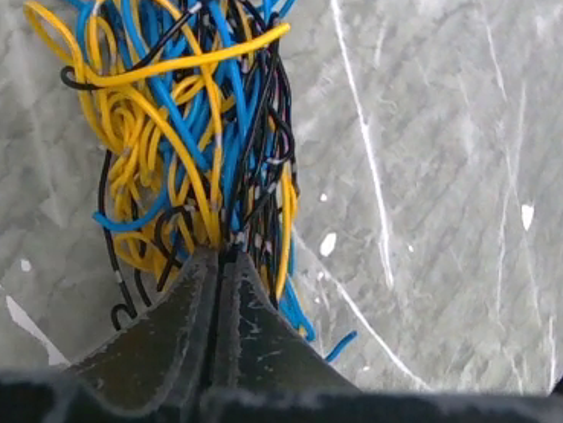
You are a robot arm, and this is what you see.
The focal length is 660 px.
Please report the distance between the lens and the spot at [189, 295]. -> 0.112 m
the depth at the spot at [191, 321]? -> 0.100 m
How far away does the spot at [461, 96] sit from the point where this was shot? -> 0.254 m
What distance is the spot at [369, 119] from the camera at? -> 0.227 m
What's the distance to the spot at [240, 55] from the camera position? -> 0.149 m
